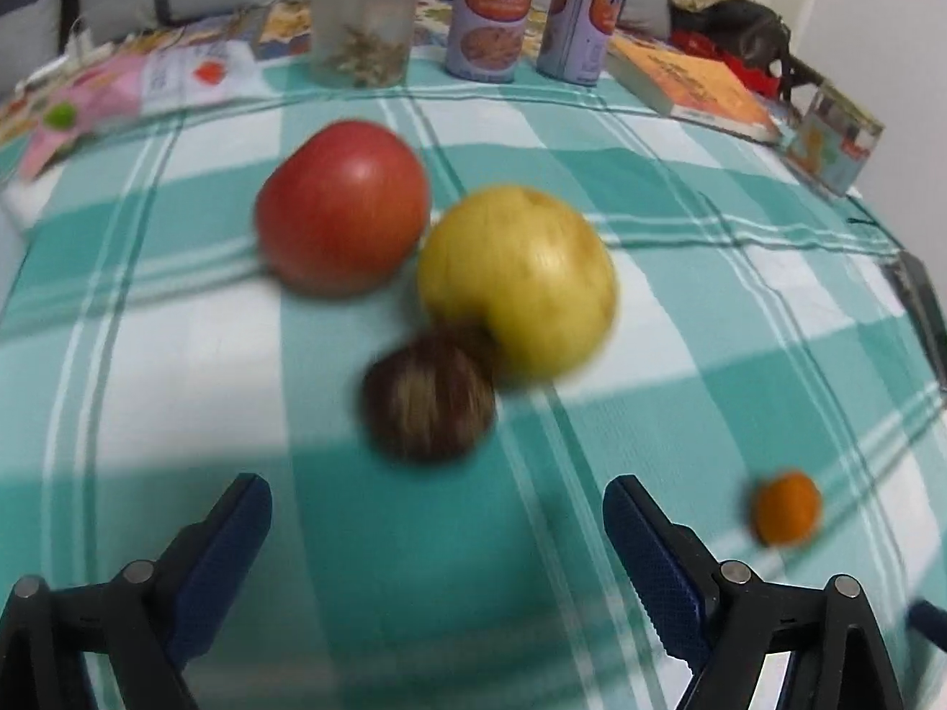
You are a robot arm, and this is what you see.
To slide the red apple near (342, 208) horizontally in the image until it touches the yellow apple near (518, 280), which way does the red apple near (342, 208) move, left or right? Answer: right
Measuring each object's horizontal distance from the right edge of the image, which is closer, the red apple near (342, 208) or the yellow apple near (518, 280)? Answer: the yellow apple
